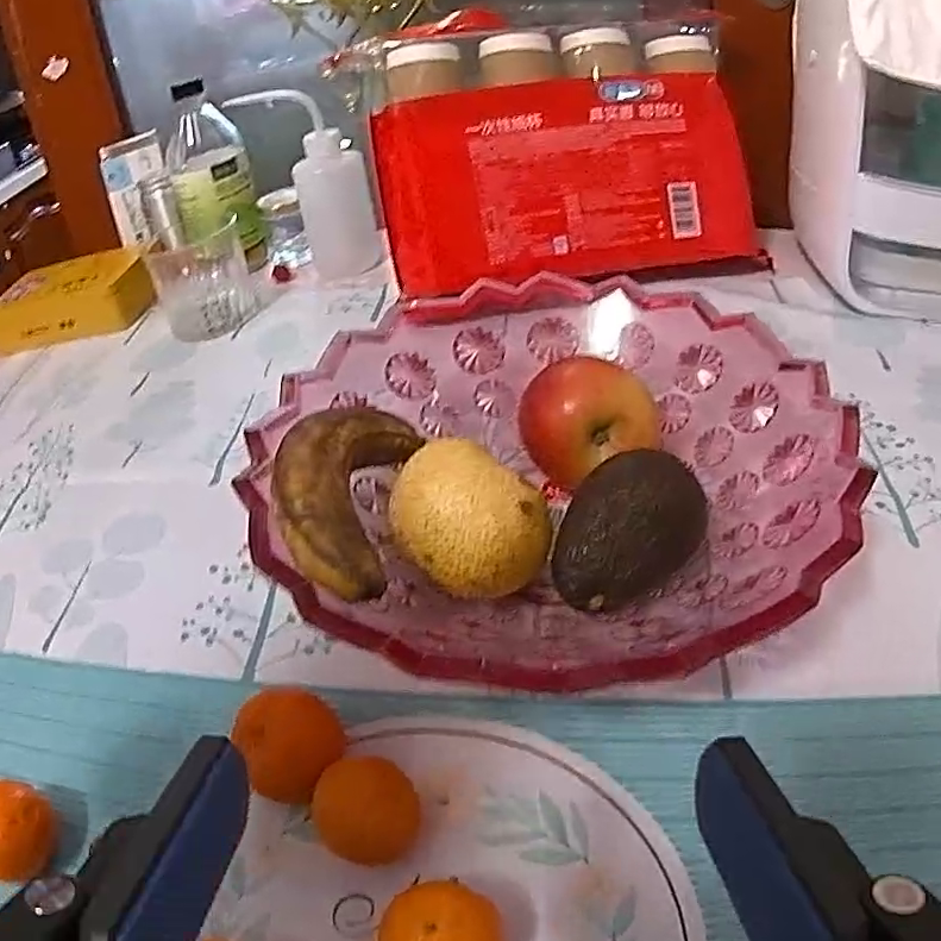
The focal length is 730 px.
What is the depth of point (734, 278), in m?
0.524
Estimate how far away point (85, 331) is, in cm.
59.0
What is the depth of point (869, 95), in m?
0.349
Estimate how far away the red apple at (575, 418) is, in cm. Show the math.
Actual span ~ 6.4 cm
Edge pixels: (523, 444), (643, 385)
Span in pixels = sqrt((643 - 523)**2 + (444 - 385)**2) = 134 px
Distance = focal length * actual span / span in pixels = 730 * 6.4 / 134 = 34.9 cm
